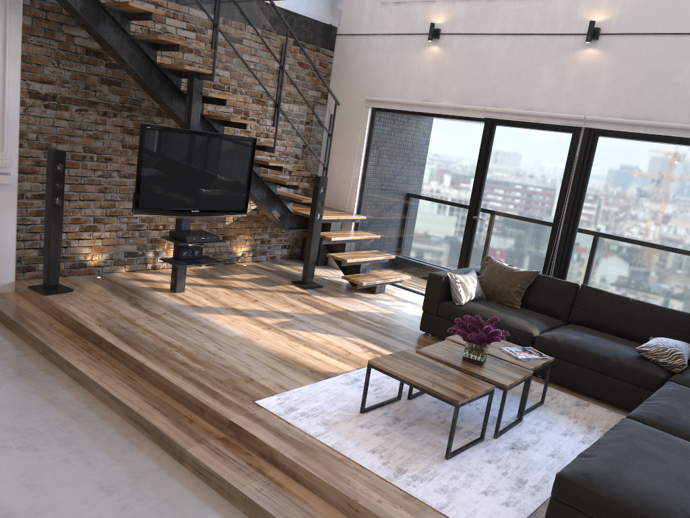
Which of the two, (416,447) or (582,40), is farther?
(582,40)

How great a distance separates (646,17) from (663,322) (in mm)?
2629

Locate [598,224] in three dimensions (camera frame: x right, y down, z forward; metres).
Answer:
(2.39, -0.41, 5.62)

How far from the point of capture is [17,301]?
5061mm

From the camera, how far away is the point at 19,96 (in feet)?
16.2

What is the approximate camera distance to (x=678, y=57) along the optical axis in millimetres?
5022

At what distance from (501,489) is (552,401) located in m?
1.44

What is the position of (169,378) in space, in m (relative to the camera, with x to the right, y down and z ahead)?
(-1.12, 0.70, 3.80)

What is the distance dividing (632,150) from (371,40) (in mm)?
3283

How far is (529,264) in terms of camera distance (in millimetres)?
6086

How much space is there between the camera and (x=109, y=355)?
4249 millimetres

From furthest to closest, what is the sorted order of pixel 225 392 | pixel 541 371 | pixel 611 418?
pixel 541 371 → pixel 611 418 → pixel 225 392

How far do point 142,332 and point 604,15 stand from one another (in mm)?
4828

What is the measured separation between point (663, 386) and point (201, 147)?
13.3 feet

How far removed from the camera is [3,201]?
199 inches

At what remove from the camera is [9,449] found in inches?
124

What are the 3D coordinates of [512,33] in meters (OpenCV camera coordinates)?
(1.67, -2.34, 5.95)

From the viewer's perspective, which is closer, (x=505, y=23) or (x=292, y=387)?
(x=292, y=387)

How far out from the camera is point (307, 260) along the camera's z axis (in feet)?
21.3

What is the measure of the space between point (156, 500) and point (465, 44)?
5.33m

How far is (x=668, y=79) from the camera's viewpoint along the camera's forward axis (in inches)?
200

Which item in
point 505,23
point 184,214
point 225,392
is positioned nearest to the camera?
point 225,392

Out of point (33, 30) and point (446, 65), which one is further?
point (446, 65)
